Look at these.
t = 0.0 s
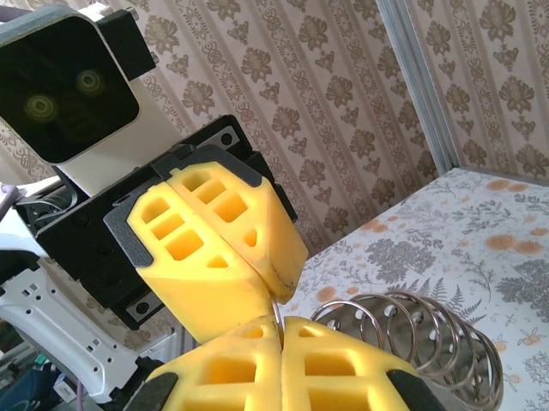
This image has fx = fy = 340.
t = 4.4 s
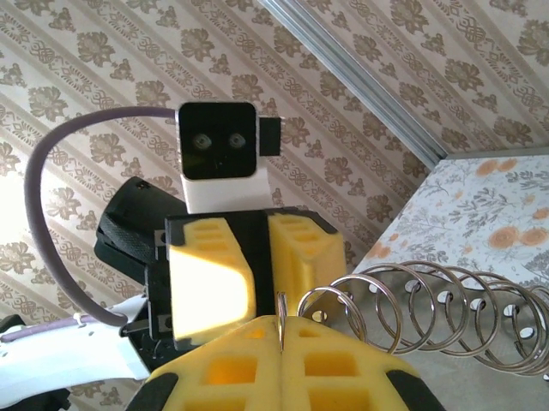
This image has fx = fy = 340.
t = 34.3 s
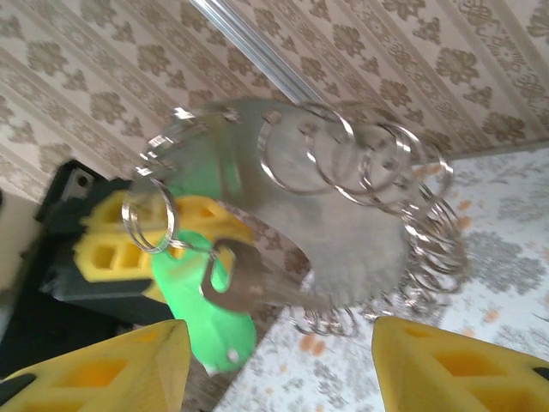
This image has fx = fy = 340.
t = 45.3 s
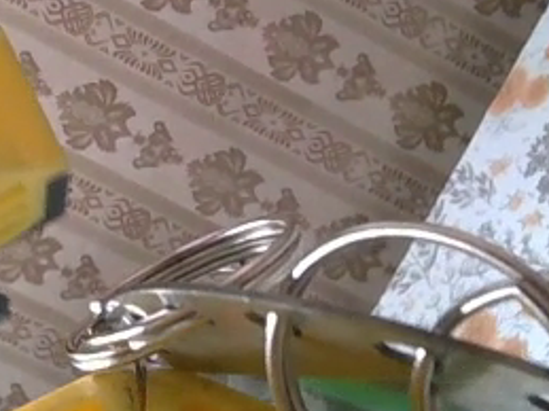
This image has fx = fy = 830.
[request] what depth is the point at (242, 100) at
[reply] 29.8 inches.
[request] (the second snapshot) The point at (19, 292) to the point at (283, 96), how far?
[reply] 26.8 inches.
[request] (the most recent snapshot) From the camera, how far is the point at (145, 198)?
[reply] 29.9 inches.
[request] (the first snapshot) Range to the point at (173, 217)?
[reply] 4.5 inches.
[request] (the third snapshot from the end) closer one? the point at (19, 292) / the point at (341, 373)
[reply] The point at (341, 373).
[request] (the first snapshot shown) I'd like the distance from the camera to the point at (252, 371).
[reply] 2.8 inches.
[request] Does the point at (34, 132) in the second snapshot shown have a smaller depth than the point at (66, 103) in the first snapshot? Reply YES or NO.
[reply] NO.
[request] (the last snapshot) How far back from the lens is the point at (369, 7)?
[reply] 30.0 inches.
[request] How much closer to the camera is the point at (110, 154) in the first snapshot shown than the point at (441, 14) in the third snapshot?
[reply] 12.7 inches.
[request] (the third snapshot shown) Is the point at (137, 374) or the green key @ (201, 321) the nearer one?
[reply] The point at (137, 374).
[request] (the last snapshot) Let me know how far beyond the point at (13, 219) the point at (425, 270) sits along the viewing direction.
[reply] 21.7 inches.
